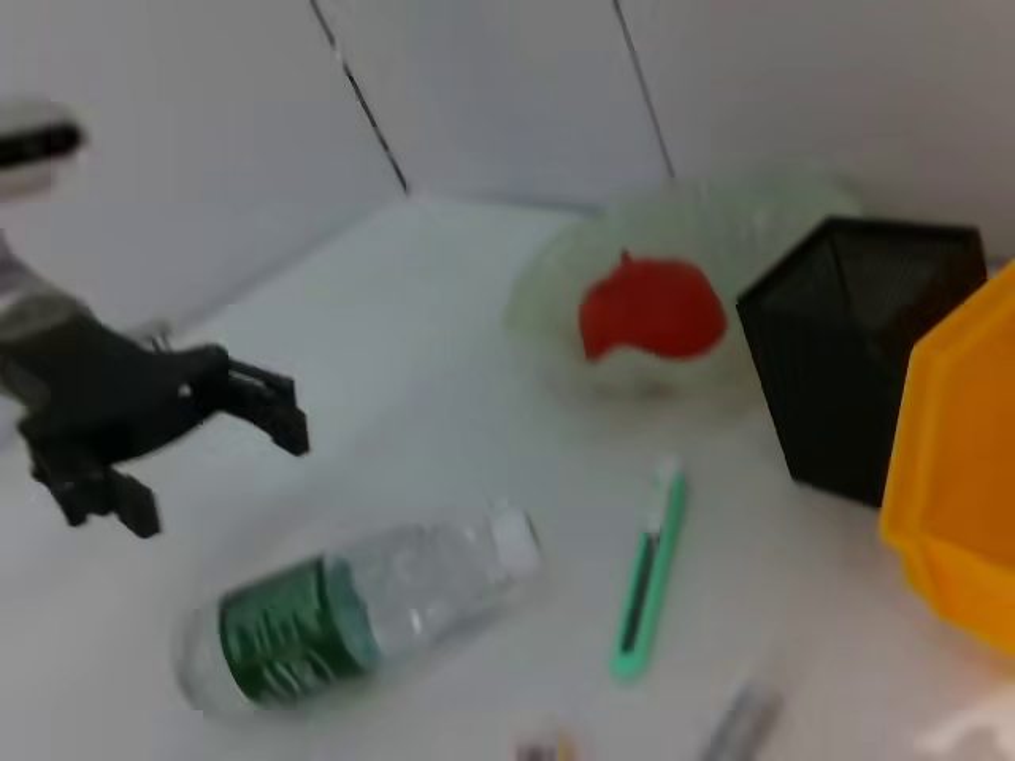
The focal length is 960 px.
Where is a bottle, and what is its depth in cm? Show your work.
Pixel: (325, 622)
Edges: (178, 681), (535, 540)
Size in the image = √((535 − 178)² + (681 − 540)²) = 384 px
True size ≈ 18.1 cm
Depth = focal length × true size ÷ size in the image = 960 × 18.1 ÷ 384 = 45.2 cm
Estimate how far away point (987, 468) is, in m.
0.348
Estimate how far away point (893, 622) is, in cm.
38.0
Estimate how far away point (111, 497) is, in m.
0.425
